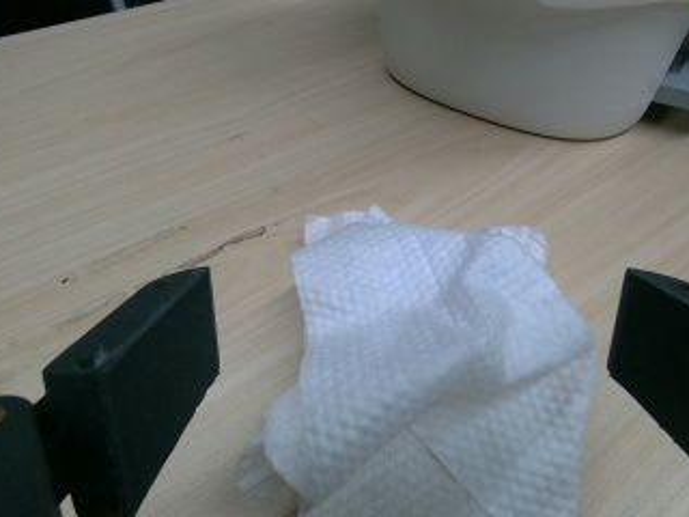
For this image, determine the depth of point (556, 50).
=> 22.5 centimeters
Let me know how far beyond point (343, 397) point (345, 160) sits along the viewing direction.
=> 14.4 centimeters
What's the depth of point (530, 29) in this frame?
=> 22.2 centimeters
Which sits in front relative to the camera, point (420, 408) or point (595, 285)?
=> point (420, 408)
